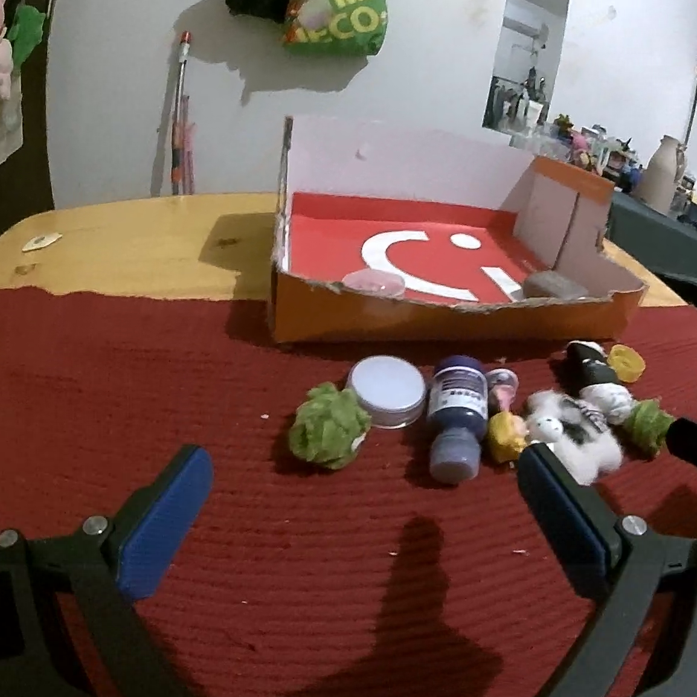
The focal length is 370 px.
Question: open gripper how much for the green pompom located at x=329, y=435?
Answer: 3.0 cm

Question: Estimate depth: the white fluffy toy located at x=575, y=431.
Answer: 16.7 cm

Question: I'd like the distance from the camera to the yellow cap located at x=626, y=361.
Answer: 23.4 cm

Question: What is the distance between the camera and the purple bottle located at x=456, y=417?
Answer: 15.5 cm

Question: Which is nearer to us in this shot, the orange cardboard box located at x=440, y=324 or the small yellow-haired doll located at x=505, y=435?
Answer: the small yellow-haired doll

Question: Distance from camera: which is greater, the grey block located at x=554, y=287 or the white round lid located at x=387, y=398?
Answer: the grey block

